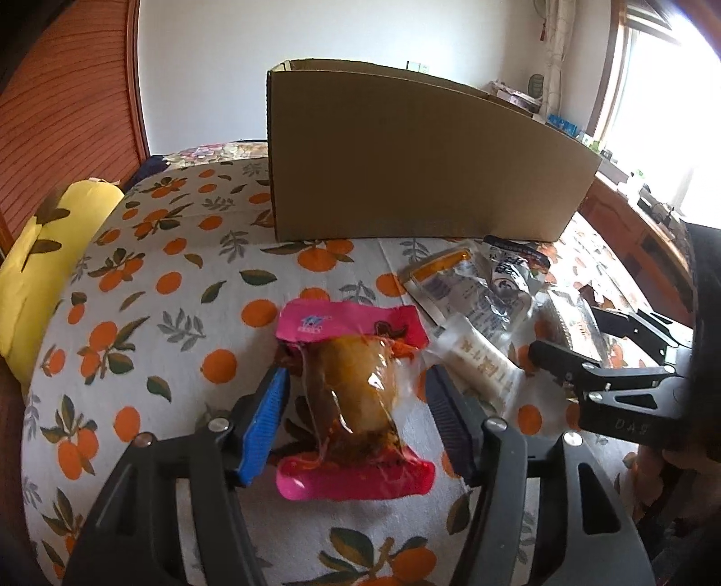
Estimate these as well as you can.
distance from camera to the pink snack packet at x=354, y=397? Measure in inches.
3.9 inches

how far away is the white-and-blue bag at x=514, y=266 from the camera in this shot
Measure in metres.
0.186 metres

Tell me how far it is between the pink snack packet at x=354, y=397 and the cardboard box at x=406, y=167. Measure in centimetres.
14.3 centimetres

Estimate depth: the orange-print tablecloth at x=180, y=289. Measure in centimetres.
15.8 centimetres

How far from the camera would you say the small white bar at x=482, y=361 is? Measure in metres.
0.135 metres

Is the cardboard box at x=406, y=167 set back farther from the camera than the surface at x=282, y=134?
yes

